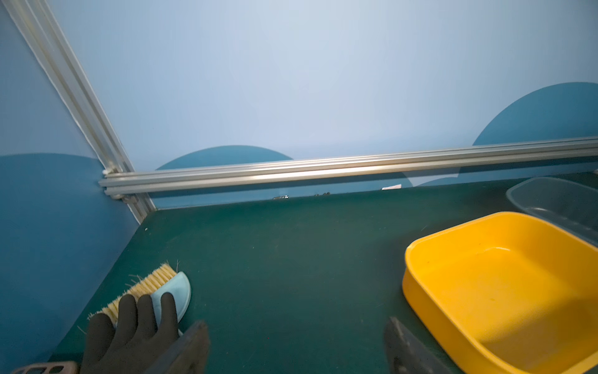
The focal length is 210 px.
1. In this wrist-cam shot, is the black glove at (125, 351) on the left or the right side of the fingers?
Left
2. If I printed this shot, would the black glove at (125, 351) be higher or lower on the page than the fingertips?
Lower
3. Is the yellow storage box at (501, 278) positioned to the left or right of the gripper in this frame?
Right
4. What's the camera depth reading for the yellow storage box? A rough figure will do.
~294 mm
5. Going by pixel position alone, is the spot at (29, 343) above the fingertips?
No
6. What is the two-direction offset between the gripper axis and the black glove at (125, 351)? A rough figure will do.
Left by 177 mm; down by 142 mm
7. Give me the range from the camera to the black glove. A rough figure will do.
~216 mm
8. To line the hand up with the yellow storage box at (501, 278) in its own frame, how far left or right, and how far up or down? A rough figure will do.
Right by 291 mm; down by 139 mm
